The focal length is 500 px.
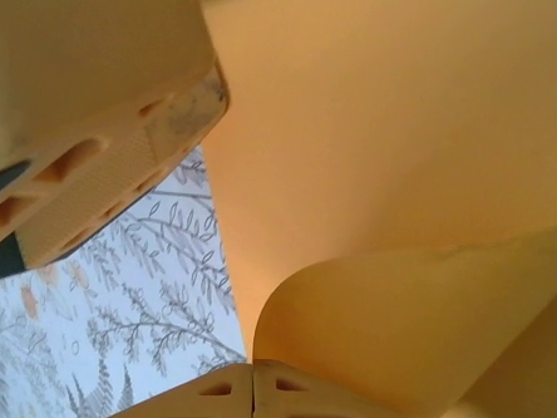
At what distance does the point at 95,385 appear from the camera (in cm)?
22.5

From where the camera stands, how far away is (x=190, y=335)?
0.500ft

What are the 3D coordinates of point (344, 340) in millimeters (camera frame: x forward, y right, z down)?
(81, 11, 21)

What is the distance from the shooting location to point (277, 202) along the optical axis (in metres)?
0.111

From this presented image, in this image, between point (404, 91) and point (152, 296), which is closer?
point (404, 91)

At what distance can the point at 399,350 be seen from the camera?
76 millimetres

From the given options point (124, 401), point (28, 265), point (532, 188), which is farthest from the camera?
point (124, 401)

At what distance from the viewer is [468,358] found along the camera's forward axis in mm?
76

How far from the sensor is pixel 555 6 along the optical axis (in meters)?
0.066

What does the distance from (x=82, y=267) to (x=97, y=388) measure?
6.4 cm

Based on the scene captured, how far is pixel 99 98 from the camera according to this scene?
0.061 m

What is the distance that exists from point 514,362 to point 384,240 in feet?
0.096

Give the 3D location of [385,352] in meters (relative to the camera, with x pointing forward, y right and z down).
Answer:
(0.077, 0.016, 0.022)

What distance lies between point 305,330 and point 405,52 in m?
0.050

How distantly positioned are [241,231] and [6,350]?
29.2cm

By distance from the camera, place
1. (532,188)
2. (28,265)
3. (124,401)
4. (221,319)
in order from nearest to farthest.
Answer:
1. (532,188)
2. (28,265)
3. (221,319)
4. (124,401)

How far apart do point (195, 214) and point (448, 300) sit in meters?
0.078

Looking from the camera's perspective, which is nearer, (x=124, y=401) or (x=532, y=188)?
(x=532, y=188)

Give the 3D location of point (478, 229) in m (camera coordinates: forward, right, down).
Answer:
(0.081, 0.032, 0.003)

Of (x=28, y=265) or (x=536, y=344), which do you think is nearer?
(x=536, y=344)

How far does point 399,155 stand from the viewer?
0.087m

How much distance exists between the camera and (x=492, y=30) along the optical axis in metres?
0.072

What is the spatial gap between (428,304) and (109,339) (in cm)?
15.9
